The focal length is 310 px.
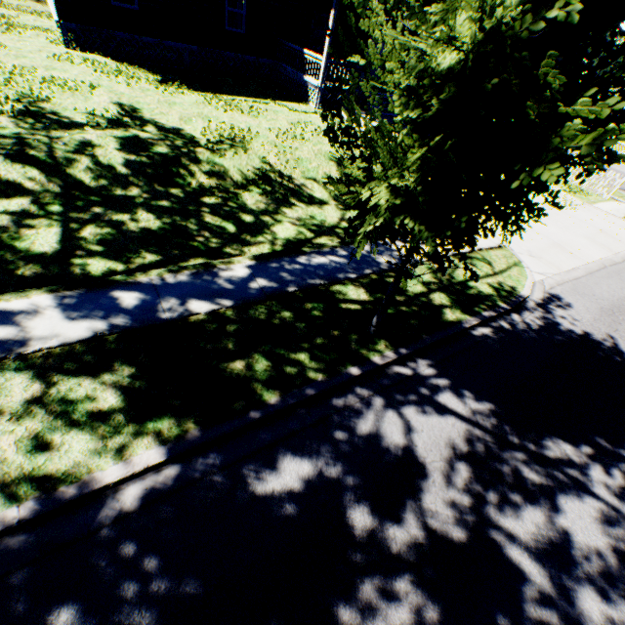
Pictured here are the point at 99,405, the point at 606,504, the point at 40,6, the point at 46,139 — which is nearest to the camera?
the point at 99,405

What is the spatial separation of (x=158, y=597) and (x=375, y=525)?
7.52 feet

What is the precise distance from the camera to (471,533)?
3.80 metres

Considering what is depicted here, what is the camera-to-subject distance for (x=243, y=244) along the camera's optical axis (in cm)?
715

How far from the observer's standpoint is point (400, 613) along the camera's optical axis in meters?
3.14

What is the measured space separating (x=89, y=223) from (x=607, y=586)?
9915 mm

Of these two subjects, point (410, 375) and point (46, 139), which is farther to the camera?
point (46, 139)

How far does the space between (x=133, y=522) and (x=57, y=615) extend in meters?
0.77

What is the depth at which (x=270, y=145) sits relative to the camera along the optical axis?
33.5 feet

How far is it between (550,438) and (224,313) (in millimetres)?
5737

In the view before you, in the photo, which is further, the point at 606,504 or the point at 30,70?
the point at 30,70

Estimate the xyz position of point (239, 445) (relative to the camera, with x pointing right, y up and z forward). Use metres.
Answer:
(-0.93, -1.70, 3.99)

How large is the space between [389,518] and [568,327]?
6736 mm

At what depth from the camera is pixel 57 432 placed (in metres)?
3.57

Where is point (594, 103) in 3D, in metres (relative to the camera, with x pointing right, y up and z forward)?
(2.71, 2.02, 3.01)

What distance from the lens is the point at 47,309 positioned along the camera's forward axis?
15.5 ft

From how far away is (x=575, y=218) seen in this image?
13.7 metres

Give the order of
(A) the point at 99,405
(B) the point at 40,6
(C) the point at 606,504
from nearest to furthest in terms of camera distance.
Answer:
(A) the point at 99,405, (C) the point at 606,504, (B) the point at 40,6

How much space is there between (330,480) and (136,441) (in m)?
2.38

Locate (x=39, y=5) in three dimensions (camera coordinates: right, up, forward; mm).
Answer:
(-17783, 20009, 20359)

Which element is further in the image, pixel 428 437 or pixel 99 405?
pixel 428 437

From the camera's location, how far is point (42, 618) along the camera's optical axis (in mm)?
2648

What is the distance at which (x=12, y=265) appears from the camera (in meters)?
5.29
